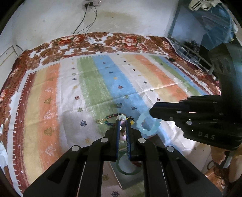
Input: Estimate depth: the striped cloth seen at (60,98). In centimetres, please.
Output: 31.2 centimetres
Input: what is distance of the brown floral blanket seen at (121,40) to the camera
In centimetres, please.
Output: 80.3 centimetres
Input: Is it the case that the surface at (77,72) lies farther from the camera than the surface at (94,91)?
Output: yes
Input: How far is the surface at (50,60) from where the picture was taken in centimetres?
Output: 48.0 centimetres
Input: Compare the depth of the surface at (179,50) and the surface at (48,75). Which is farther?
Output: the surface at (179,50)
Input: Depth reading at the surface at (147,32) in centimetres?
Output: 99.2 centimetres
